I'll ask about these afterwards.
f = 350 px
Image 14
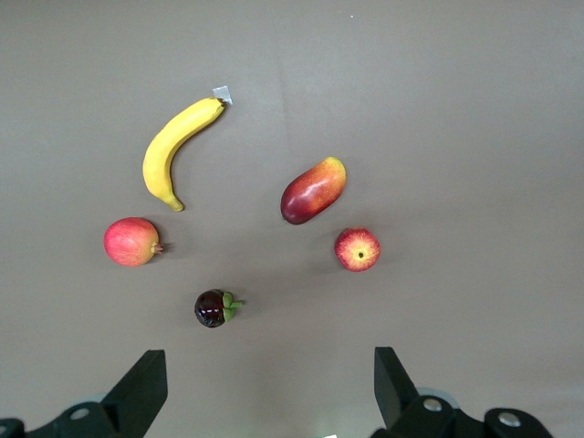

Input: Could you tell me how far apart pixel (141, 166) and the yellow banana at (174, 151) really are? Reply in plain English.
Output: The actual distance between pixel (141, 166) and the yellow banana at (174, 151) is close to 6.9 centimeters.
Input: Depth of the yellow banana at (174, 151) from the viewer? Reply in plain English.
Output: The yellow banana at (174, 151) lies at roughly 54.1 centimeters from the camera.
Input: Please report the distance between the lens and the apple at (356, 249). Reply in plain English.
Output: The distance from the camera to the apple at (356, 249) is 53.6 centimeters.
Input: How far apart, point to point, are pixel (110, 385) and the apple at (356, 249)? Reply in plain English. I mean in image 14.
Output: Measured in 3D, the distance from pixel (110, 385) to the apple at (356, 249) is 51.5 centimeters.
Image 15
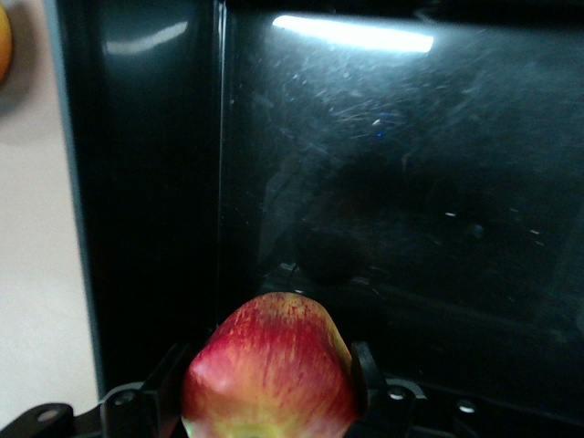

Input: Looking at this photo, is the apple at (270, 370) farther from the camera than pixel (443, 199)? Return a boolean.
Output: False
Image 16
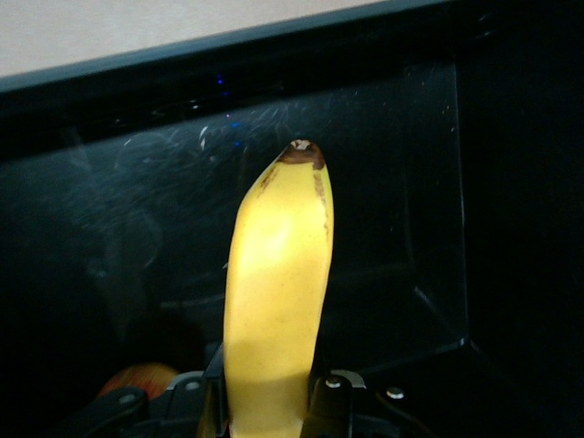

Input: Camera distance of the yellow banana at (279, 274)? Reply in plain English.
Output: Seen from the camera, the yellow banana at (279, 274) lies at a depth of 10.5 centimeters.
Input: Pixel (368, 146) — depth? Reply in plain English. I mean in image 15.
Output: Relative to the camera, pixel (368, 146) sits at a depth of 18.9 centimeters.
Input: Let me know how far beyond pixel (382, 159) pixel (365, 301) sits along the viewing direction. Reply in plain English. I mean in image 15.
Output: The depth of pixel (365, 301) exceeds that of pixel (382, 159) by 2.9 centimeters.
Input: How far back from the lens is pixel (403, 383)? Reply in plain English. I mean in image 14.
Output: The estimated depth of pixel (403, 383) from the camera is 11.8 centimeters.
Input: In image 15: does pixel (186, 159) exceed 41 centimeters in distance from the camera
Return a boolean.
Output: False
